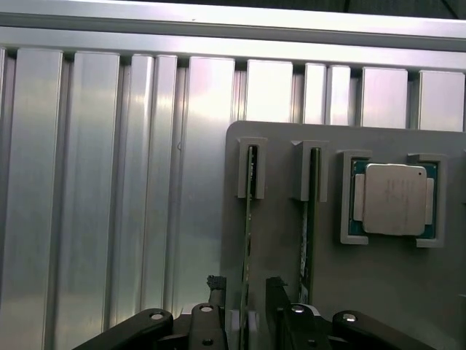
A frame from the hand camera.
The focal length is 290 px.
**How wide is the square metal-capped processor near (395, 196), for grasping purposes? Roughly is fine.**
4 centimeters

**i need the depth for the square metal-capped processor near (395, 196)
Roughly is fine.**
17 centimeters

